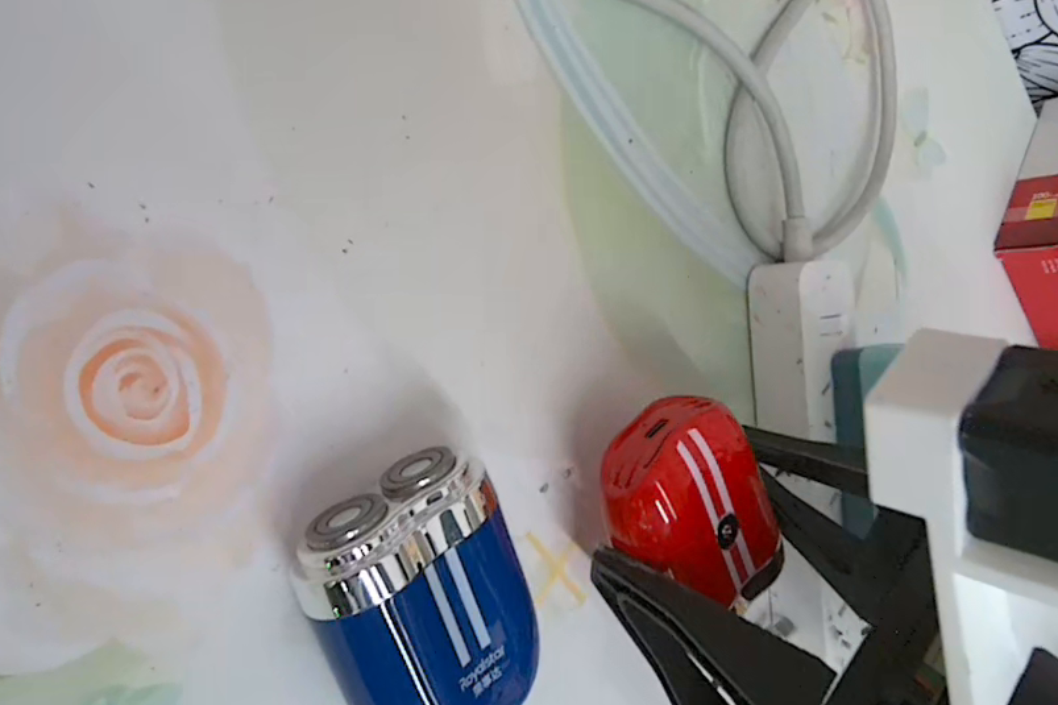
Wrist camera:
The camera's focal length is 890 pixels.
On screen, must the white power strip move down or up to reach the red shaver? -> down
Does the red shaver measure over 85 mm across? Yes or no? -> no
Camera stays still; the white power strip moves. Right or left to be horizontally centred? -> left
